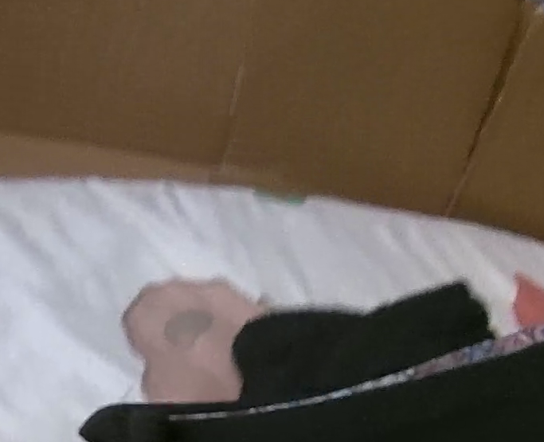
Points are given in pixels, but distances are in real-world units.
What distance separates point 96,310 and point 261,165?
22.1cm

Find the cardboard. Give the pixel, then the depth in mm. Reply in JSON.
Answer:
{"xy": [216, 38], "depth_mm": 423}

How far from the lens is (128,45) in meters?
0.432

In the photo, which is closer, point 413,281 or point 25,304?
point 25,304

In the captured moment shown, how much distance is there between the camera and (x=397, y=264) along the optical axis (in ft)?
1.276

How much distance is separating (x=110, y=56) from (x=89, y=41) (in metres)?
0.021

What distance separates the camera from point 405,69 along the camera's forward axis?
1.381 ft

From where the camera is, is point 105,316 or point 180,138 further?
point 180,138

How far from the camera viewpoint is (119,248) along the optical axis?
1.077ft

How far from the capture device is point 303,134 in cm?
45.5

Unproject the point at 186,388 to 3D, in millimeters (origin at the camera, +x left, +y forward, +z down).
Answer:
(39, 264, 78)

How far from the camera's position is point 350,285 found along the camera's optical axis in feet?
1.175

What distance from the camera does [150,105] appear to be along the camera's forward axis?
45.4cm

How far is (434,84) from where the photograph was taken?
0.426 m

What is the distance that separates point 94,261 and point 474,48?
0.312 m

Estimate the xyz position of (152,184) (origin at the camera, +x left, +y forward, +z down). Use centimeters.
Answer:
(8.2, 39.7, -2.6)

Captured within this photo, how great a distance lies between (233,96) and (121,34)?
99 mm

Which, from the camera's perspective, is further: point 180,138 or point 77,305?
point 180,138
